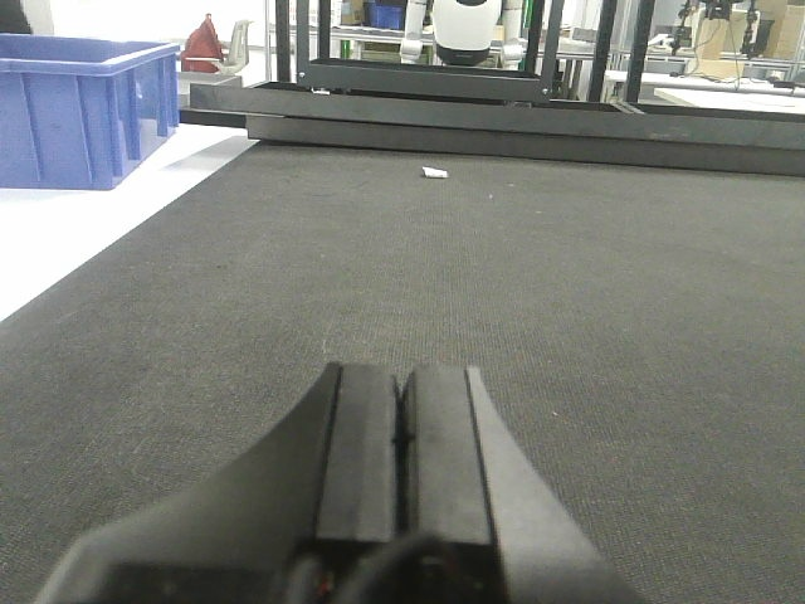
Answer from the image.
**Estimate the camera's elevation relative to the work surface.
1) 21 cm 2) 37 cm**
1) 21 cm

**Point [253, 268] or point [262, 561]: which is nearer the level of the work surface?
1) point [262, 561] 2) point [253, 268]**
2) point [253, 268]

